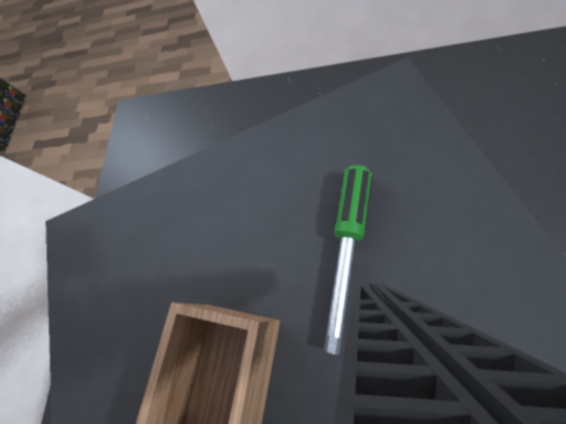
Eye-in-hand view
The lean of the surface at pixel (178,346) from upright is 0 deg.
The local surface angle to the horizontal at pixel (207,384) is 0 deg.
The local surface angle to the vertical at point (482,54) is 90 deg.
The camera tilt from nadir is 23 deg.
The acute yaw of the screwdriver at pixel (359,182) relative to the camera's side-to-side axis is 78 deg.
